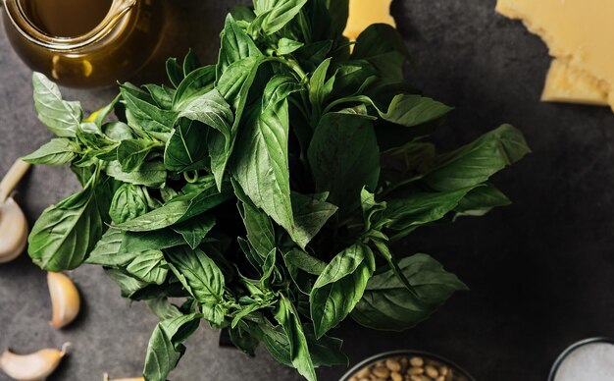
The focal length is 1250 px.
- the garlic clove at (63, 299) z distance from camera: 76 cm
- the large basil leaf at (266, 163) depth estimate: 57 cm
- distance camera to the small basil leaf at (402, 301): 65 cm
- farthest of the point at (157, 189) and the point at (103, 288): the point at (103, 288)
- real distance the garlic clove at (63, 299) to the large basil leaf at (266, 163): 24 cm
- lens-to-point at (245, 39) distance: 59 cm
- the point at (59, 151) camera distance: 63 cm
